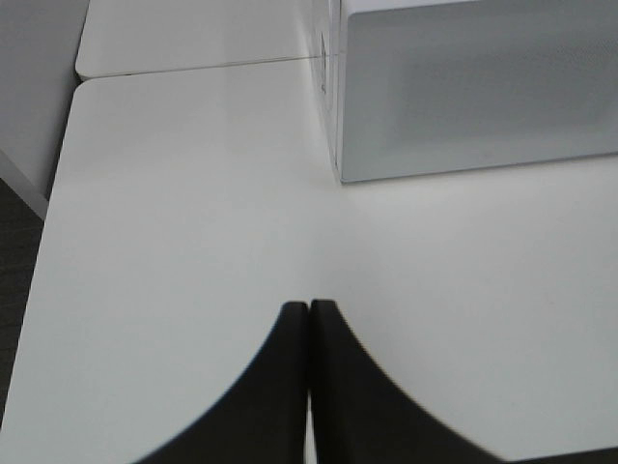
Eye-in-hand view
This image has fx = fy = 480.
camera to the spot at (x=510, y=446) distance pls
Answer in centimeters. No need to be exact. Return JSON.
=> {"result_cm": 44}
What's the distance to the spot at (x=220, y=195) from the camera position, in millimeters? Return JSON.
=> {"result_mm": 605}
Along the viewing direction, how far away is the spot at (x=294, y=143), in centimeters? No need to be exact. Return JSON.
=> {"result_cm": 64}
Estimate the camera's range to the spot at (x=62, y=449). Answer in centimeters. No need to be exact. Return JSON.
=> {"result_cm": 46}
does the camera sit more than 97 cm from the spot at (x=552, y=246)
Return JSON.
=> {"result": false}
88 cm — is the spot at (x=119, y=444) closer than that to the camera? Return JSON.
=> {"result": true}
